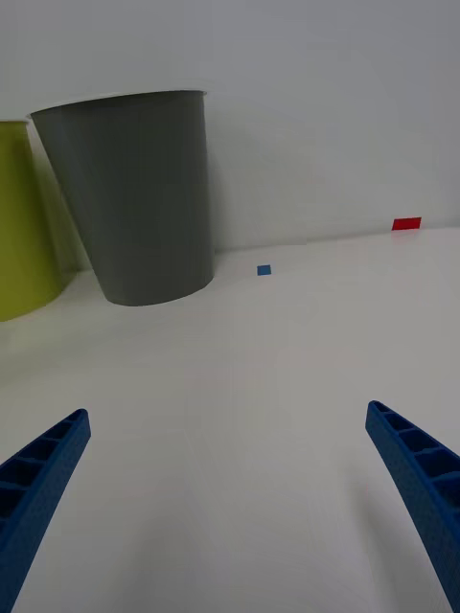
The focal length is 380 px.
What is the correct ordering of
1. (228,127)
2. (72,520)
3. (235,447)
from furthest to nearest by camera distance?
(228,127)
(235,447)
(72,520)

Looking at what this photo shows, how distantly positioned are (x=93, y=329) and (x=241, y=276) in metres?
0.20

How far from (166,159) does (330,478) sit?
13.37 inches

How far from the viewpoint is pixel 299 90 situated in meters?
0.52

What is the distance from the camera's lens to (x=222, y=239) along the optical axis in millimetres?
621

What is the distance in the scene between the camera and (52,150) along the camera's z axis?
397 millimetres

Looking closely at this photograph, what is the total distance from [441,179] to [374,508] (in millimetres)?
549

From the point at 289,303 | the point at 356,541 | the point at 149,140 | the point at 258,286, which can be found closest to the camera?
the point at 356,541

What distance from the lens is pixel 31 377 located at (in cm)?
35.1

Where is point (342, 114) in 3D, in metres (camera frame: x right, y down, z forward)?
(0.163, -0.276, 0.533)

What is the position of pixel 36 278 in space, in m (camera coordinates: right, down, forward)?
(-0.255, -0.039, 0.497)

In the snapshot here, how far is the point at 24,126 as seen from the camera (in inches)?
18.16

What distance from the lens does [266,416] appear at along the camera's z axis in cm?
26.7

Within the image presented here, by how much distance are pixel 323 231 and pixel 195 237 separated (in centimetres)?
25.3

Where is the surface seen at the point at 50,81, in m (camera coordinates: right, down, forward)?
(-0.243, -0.307, 0.506)

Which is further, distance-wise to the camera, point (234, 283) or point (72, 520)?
point (234, 283)

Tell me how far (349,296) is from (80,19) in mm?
485

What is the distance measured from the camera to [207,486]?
22.1 centimetres

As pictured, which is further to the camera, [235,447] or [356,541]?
[235,447]

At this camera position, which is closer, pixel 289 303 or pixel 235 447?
pixel 235 447

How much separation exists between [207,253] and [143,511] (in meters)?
0.34

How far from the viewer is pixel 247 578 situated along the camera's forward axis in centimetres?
17.3

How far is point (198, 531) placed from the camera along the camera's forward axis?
7.75 inches
